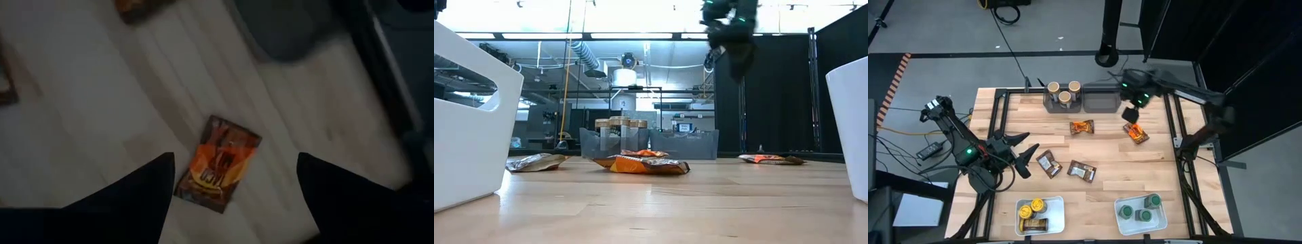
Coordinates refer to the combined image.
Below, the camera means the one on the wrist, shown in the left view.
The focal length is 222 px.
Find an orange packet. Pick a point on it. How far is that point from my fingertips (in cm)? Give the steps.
Where the fingertips would meet: at (240, 161), depth ≈ 10.9 cm
Orange packet: at (218, 164), depth ≈ 29.6 cm
Forward = object depth − fingertip depth = 29.6 − 10.9 = 18.7 cm
Right of the fingertips ≈ -1.0 cm
Down from the fingertips ≈ 3.7 cm
Straight-line distance = √(forward² + right² + down²) = √(18.7² + (-1.0)² + 3.7²) = 19.1 cm
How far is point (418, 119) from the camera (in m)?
0.292
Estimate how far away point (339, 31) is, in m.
0.291
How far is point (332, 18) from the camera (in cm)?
27.8
